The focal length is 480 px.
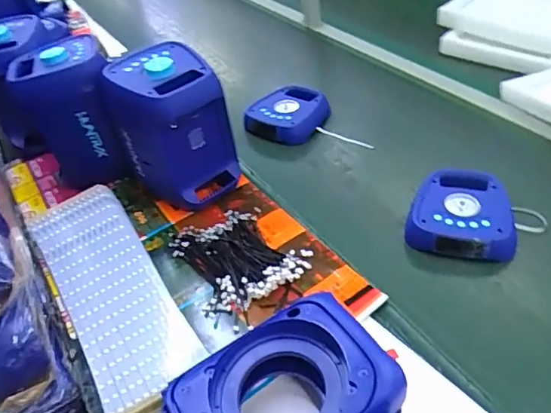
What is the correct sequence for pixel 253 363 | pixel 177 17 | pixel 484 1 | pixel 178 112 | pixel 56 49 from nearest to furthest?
pixel 253 363 → pixel 178 112 → pixel 56 49 → pixel 484 1 → pixel 177 17

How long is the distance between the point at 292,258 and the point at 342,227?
0.27 m

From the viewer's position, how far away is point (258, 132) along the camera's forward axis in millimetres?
1014

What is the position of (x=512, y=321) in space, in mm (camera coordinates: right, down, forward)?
(313, 152, 631)

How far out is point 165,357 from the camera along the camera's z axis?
0.63m

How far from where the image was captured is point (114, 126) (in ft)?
2.64

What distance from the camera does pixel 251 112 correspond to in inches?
40.20

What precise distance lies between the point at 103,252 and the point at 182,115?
0.845ft

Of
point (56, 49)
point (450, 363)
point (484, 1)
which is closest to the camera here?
point (450, 363)

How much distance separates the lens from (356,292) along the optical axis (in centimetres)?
68.5

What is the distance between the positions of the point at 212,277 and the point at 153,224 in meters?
0.19

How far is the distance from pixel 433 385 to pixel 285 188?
0.51m

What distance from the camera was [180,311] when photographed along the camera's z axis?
2.354 feet

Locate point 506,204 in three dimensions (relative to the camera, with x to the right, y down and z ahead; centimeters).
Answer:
(36.7, -0.3, 75.0)

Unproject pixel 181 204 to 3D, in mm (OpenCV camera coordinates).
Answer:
(-166, -4, 869)

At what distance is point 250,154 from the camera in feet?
3.36

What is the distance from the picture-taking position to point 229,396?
0.54 metres

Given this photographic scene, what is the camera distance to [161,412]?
1.864 feet

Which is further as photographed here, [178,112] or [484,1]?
[484,1]

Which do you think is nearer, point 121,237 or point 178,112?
point 178,112

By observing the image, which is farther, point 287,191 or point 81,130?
point 287,191

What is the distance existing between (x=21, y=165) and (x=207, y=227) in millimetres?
450

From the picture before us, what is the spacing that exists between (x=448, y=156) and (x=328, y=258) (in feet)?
1.50
